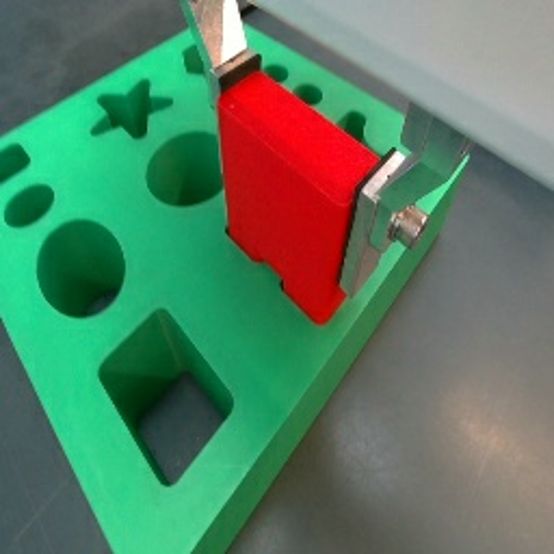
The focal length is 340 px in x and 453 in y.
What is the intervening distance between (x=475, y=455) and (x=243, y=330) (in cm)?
12.8

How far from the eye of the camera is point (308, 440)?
0.176 metres

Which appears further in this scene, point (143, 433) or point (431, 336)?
point (431, 336)

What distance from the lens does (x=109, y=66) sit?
319 mm

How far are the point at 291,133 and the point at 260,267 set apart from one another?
0.187 ft

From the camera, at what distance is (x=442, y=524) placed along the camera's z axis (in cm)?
15.7

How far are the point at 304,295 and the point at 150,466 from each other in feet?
0.261

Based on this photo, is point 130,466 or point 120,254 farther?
point 120,254

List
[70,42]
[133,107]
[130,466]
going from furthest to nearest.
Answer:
[70,42] > [133,107] > [130,466]

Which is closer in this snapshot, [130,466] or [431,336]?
[130,466]

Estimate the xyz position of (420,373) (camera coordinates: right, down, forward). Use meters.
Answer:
(0.085, 0.040, 0.191)

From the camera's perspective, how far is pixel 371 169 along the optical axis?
0.110m

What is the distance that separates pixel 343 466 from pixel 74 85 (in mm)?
321

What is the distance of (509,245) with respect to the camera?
0.764ft

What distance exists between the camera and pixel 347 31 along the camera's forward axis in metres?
0.071

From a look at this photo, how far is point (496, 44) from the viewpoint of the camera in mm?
57

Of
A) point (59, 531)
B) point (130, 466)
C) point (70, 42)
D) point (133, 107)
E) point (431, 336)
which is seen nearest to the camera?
point (130, 466)

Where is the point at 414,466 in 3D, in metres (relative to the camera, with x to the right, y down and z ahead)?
(0.072, 0.070, 0.169)

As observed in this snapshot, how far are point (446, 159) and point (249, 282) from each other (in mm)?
97

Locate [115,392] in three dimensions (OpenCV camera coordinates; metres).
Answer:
(-0.073, 0.040, 0.159)

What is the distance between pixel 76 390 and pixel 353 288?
116mm

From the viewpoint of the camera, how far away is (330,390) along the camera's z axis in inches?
6.95

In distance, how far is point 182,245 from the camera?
0.173 meters
